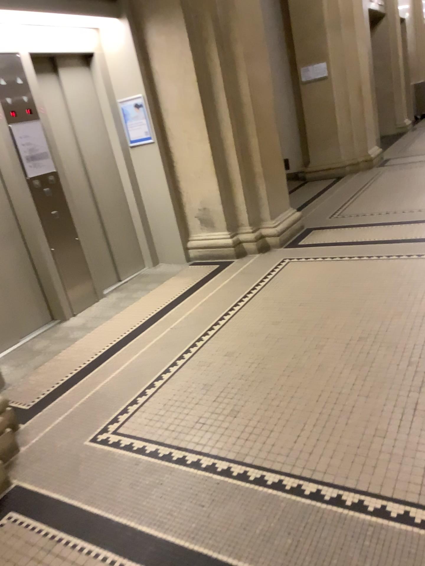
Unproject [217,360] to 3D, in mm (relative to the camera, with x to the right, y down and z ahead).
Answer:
(34, 519, 2891)

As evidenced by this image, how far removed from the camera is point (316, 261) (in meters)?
4.19

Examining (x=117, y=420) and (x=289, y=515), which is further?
(x=117, y=420)

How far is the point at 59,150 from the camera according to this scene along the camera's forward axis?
4.22 meters

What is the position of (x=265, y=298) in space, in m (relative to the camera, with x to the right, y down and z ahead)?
(0.42, 0.17, 3.62)

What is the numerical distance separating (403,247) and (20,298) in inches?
130

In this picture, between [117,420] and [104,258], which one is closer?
[117,420]

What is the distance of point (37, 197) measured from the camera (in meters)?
3.88

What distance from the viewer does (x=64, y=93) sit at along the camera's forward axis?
4301mm

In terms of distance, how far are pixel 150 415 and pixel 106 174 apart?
2983 mm

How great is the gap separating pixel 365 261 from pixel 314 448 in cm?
230

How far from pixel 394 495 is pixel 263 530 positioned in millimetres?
483

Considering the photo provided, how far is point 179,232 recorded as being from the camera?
4957 millimetres

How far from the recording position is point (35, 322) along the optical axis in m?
4.01

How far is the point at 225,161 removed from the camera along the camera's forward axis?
4.68 m

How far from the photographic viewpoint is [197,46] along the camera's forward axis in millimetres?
4281

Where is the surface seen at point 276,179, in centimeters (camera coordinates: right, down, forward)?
(69, -104, 495)

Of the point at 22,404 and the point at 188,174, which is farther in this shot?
the point at 188,174

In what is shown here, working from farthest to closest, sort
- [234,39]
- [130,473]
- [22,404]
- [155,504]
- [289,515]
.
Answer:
1. [234,39]
2. [22,404]
3. [130,473]
4. [155,504]
5. [289,515]

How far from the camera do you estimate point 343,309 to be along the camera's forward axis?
316 cm

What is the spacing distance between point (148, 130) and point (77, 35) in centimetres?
103

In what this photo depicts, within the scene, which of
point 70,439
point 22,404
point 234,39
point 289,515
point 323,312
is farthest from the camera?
point 234,39

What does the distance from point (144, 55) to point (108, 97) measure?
1.74 ft
